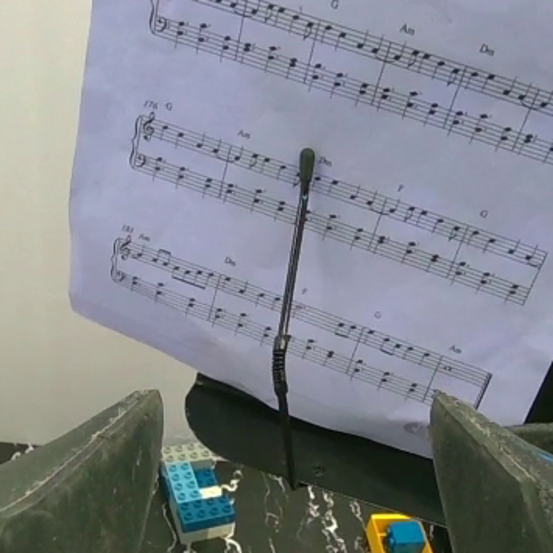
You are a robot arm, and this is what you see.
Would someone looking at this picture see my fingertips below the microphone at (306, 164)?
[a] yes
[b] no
[a] yes

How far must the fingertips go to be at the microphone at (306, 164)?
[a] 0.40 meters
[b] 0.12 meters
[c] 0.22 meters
[b] 0.12 meters

